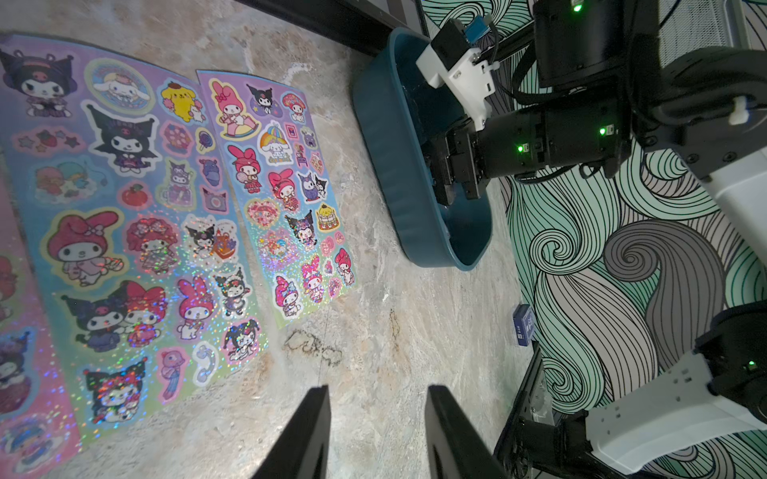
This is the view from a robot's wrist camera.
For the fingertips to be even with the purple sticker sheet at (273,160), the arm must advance 5.8 inches.
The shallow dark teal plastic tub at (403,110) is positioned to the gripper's right.
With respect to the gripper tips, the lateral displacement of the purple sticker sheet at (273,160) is 3.1 inches left.
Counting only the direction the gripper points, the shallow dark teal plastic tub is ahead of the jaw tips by 8.5 inches.
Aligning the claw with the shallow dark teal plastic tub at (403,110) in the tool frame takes 0.9 inches right and 3.1 inches up.
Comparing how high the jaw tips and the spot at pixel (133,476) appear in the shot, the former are higher.
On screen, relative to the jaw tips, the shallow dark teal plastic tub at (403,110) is higher.
